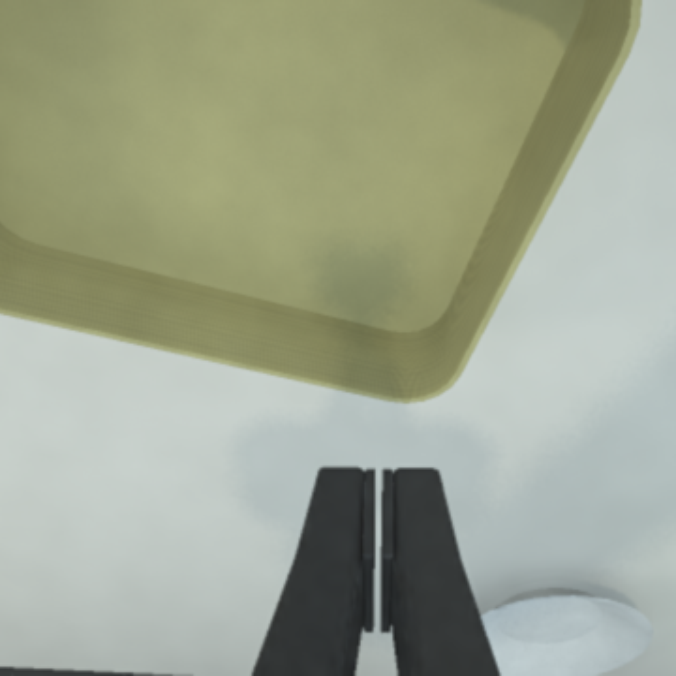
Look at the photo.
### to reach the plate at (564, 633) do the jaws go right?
Yes

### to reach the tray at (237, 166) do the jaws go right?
No

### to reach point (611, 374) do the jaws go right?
Yes

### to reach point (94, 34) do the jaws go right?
No

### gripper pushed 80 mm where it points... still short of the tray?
Yes

